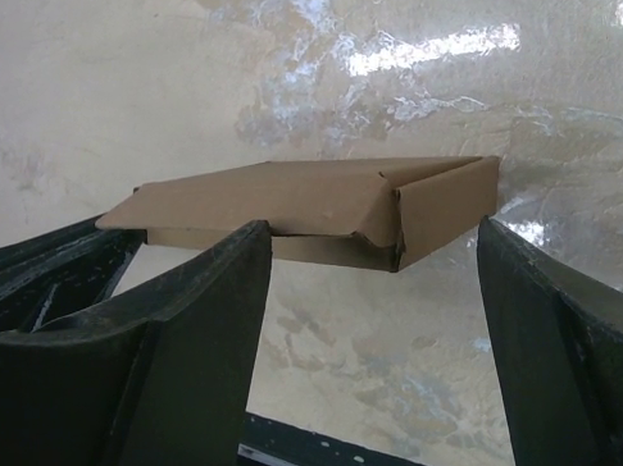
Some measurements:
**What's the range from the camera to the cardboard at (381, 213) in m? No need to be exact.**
approx. 0.15 m

